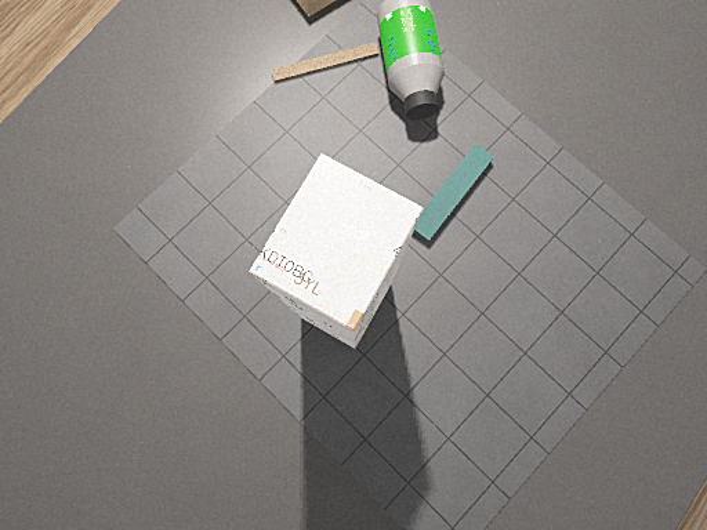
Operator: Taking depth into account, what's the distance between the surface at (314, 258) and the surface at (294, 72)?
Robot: 32 centimeters
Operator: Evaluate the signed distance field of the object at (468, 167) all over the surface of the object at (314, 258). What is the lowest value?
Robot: 5 centimeters
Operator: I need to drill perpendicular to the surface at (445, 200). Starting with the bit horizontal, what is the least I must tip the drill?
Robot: 89°
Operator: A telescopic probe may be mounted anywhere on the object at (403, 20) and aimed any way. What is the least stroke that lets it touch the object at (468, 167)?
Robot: 5 centimeters
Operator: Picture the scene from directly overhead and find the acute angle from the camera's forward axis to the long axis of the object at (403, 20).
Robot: 7°
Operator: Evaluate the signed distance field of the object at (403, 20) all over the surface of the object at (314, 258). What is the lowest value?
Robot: 14 centimeters
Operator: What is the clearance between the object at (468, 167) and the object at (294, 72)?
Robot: 13 centimeters
